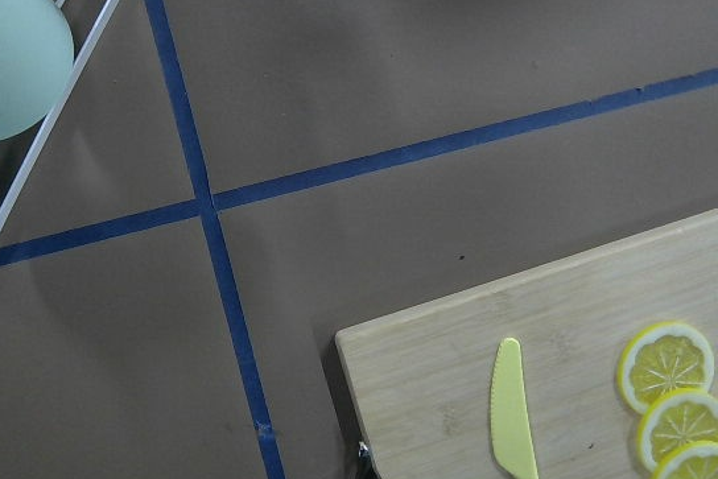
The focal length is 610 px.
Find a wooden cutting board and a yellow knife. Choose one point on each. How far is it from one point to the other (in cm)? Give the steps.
Wooden cutting board: pixel (417, 364), depth ≈ 34.6 cm
Yellow knife: pixel (508, 404), depth ≈ 35.0 cm
Offset in the image plane ≈ 5.8 cm
Depth offset = 35.0 − 34.6 = 0.4 cm
Distance = √(offset in the image plane² + depth offset²) = √(5.8² + 0.4²) = 5.8 cm
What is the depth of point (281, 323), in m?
0.352
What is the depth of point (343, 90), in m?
0.352
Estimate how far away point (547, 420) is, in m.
0.353
